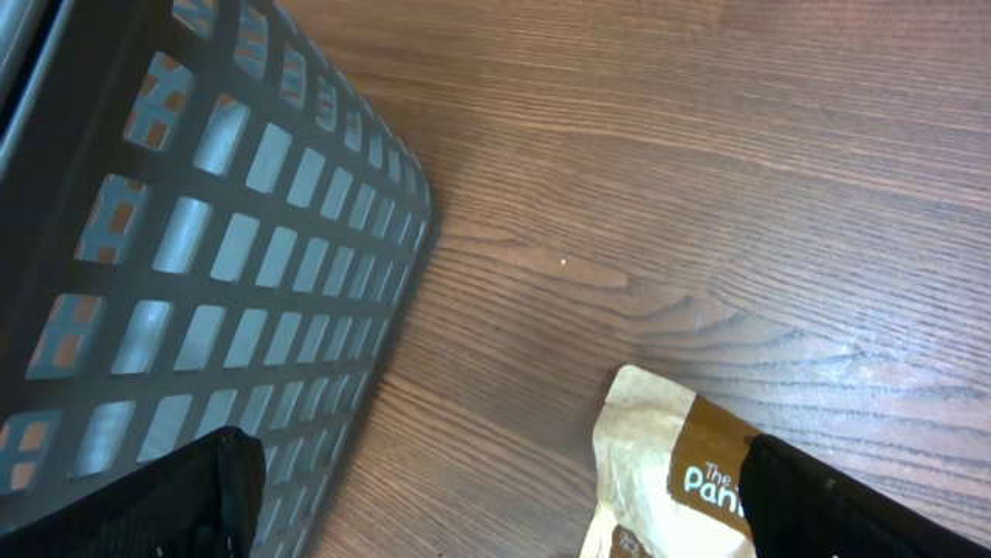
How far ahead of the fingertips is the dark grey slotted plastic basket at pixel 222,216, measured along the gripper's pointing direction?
around 9.7 cm

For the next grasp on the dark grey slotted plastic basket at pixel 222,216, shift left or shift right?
left

